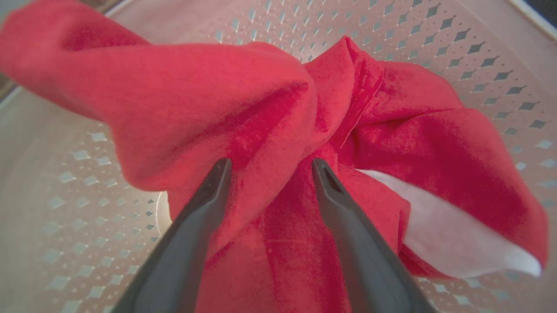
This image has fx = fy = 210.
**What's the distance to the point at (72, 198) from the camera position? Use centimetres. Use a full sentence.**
In this image, the depth of the point at (72, 198) is roughly 11.5 centimetres.

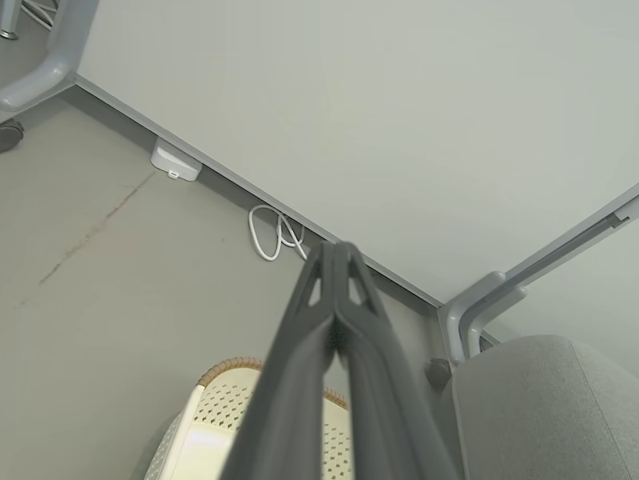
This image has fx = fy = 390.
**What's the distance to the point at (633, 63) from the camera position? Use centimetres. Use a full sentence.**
In this image, the depth of the point at (633, 63) is roughly 56.9 centimetres.

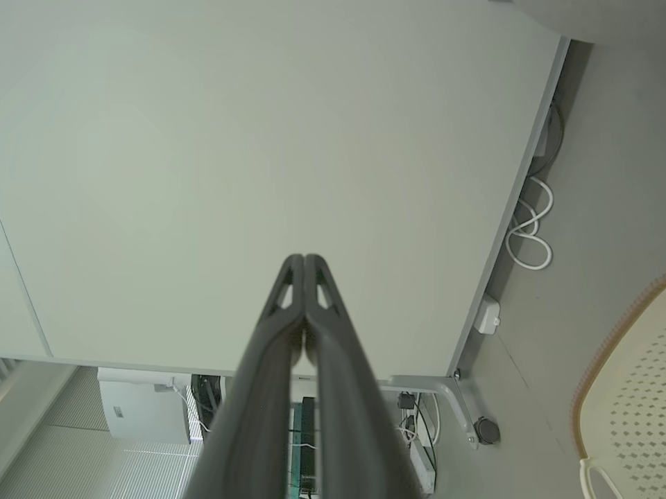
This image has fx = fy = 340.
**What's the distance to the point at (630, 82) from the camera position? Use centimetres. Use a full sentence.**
In this image, the depth of the point at (630, 82) is roughly 56.2 centimetres.

